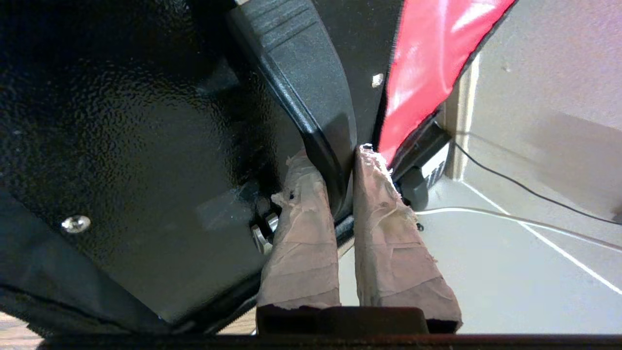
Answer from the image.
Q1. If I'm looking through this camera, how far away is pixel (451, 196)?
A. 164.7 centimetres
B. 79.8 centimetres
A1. B

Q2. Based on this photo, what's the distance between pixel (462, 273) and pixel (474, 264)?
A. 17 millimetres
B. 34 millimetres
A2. B

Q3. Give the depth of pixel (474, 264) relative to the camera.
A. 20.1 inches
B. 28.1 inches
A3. B

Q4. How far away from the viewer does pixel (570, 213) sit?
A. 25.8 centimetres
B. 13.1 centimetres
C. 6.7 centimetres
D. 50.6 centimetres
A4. D

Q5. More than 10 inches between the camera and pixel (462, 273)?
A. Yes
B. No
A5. A

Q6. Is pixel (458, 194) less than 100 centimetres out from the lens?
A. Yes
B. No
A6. A

